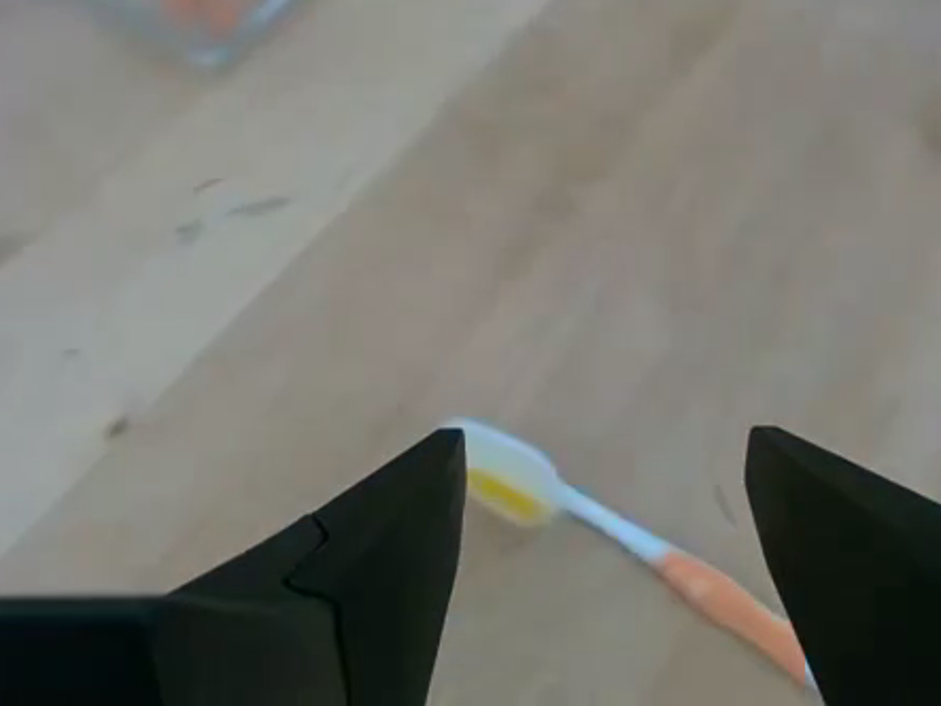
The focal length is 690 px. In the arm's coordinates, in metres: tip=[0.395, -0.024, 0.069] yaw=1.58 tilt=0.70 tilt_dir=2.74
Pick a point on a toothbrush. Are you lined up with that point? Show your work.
Toothbrush: pixel (517, 483)
Going straight down, the gripper lands at: (486, 480)
Gap right in the image ≈ 0.008 m
Gap up in the image ≈ -0.001 m
Image right, in the arm's axes = (cos(yaw), sin(yaw)) = (cos(1.58), sin(1.58)) = (-0.009, 1.000)
Image up, in the arm's axes = (-sin(yaw), cos(yaw)) = (-1.000, -0.009)
Move = gap right × image right + gap up × image up = 0.008 × (-0.009, 1.000) + (-0.001) × (-1.000, -0.009) = (0.001, 0.008) m
Target = tip + move = (0.395, -0.024) + (0.001, 0.008) = (0.396, -0.016) m
Distance to move = √(0.001² + 0.008²) = 0.008 m
Lined up (within 0.02 m)? 0.008 < 0.02, so yes
